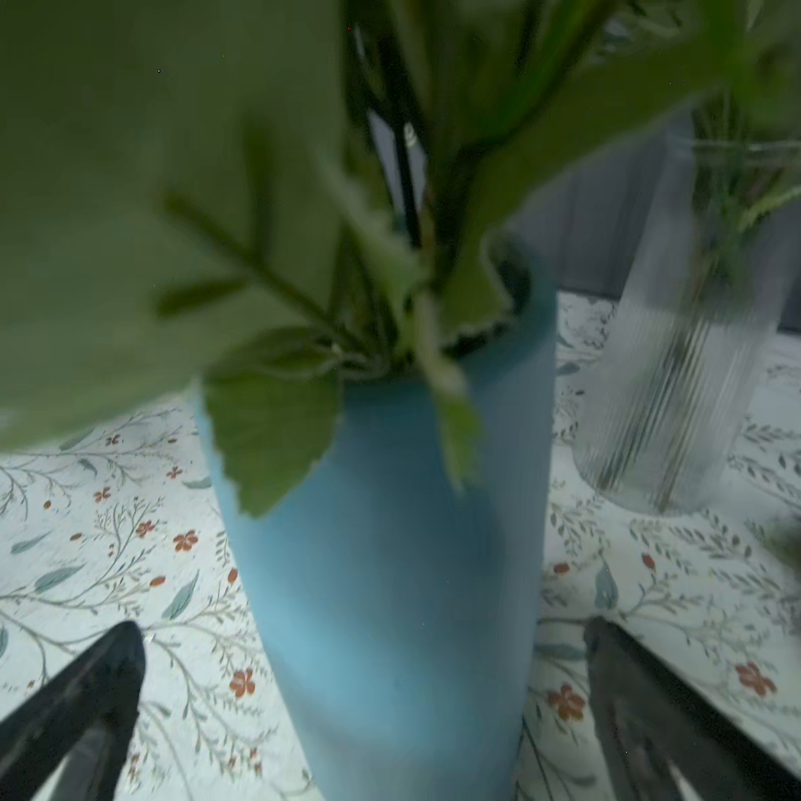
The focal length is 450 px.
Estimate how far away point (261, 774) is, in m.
0.21
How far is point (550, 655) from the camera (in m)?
0.23
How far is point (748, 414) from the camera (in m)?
0.34
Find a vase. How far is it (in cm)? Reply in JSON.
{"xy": [735, 207], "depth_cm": 19.9}
